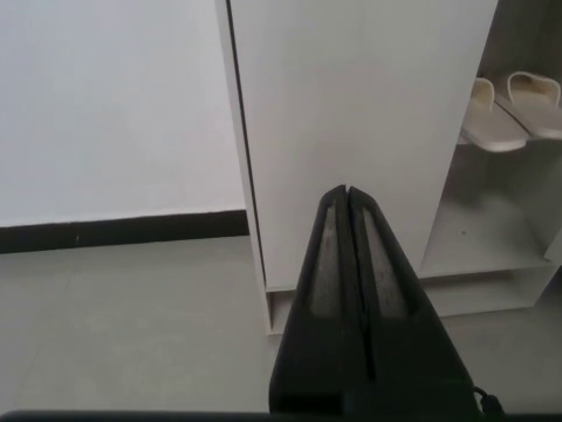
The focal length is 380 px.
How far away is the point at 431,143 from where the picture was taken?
1.299 ft

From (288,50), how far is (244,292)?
481mm

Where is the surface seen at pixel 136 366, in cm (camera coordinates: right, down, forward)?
(-22.7, 24.6, 62.5)

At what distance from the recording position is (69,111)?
2.082 ft

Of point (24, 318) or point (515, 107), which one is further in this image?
point (24, 318)

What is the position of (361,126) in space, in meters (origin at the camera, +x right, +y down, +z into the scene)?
(0.079, -0.084, 0.374)

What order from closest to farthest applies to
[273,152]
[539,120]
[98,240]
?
[273,152] → [539,120] → [98,240]

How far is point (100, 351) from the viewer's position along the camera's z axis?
65.0 centimetres

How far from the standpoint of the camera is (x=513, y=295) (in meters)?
0.637

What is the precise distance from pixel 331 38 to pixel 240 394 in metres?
0.504

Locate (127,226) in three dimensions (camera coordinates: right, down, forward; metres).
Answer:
(-0.298, 0.031, 0.779)

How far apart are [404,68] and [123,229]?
0.629 metres

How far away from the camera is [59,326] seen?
2.259 ft

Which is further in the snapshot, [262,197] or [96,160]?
[96,160]

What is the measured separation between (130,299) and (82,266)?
0.443 ft

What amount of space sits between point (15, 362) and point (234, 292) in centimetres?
35.7

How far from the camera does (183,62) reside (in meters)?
0.589

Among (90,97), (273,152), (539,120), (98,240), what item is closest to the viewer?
(273,152)

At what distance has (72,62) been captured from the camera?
58.6 centimetres

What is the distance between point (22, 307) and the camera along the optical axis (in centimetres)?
72.1

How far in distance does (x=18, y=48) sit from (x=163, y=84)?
19.3 centimetres

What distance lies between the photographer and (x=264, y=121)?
1.185ft

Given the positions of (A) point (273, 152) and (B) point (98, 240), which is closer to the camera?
(A) point (273, 152)
